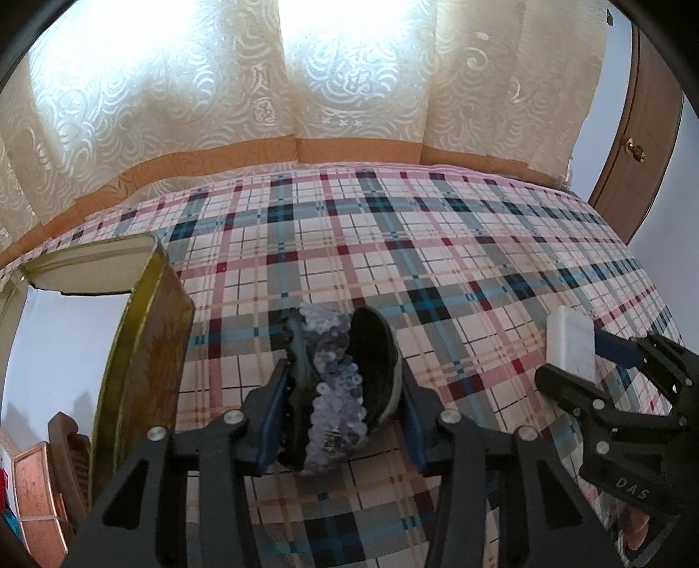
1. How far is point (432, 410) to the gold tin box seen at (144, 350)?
That's roughly 111 mm.
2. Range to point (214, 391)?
About 114 mm.
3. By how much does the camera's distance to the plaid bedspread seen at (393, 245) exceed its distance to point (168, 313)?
The gap is 78 mm.
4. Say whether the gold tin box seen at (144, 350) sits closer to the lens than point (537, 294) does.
yes
